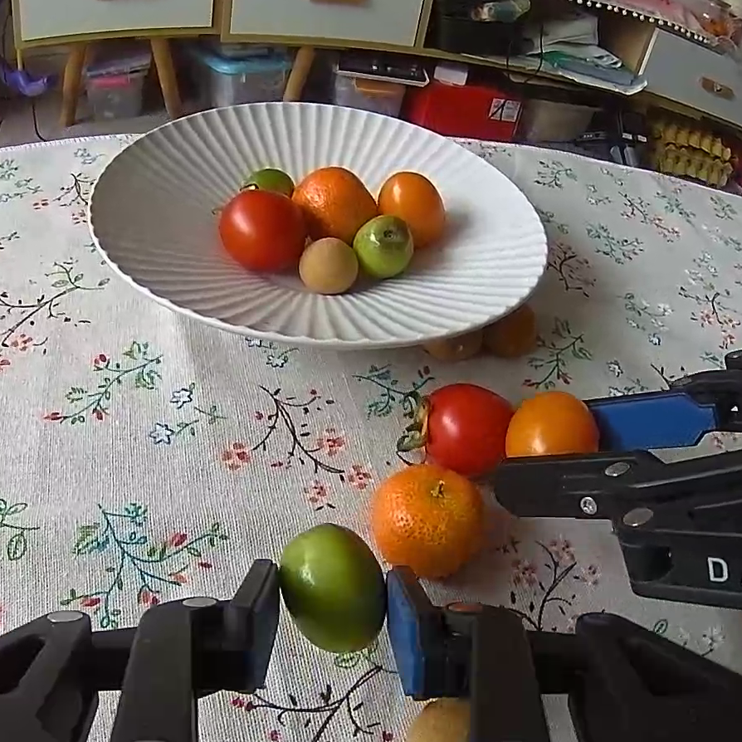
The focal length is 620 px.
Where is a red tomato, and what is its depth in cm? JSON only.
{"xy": [264, 228], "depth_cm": 25.2}
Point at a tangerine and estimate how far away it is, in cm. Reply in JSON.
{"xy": [425, 513], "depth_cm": 18.3}
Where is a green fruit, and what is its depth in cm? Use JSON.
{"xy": [333, 588], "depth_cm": 14.2}
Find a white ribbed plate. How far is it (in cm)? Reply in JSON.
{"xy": [163, 191], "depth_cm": 27.4}
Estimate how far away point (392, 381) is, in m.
0.25
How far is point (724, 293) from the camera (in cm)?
35.6
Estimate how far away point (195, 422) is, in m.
0.23
